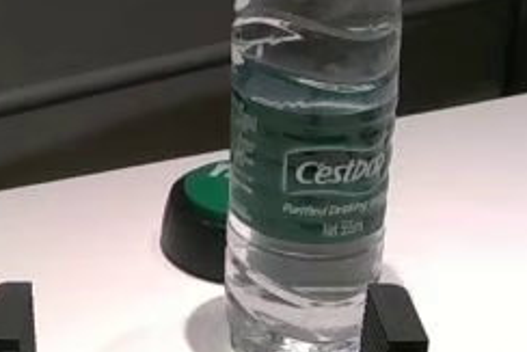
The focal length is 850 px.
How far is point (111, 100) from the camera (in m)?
1.063
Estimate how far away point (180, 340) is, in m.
0.365
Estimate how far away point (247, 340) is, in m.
0.347
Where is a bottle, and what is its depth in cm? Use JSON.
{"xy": [318, 3], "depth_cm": 29.4}
